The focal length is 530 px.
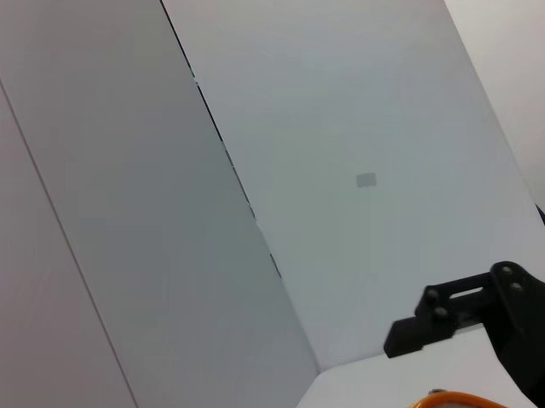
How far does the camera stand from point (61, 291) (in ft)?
1.664

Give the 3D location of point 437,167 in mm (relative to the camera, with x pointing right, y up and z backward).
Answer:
(247, 55, -799)

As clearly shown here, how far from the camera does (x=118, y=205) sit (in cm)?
63.3

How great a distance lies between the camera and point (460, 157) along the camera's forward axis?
0.785 metres

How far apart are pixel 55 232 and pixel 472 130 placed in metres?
0.579

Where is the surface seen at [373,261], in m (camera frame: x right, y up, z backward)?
(0.163, -0.092, -0.854)

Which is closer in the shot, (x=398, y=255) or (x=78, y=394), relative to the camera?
(x=78, y=394)

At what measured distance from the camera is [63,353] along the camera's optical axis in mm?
480

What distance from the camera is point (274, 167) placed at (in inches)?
35.56

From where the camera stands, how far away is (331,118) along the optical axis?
0.854 metres

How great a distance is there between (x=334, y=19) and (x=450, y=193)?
1.059 ft

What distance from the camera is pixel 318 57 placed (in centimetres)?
84.9

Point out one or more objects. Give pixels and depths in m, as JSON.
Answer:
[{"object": "grey wall", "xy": [255, 168], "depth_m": 0.917}]

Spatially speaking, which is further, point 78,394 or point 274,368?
point 274,368

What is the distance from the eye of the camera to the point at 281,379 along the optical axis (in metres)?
0.786

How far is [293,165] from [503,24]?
0.927 m

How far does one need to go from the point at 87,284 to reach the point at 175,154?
0.979 feet

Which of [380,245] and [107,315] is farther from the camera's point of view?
[380,245]
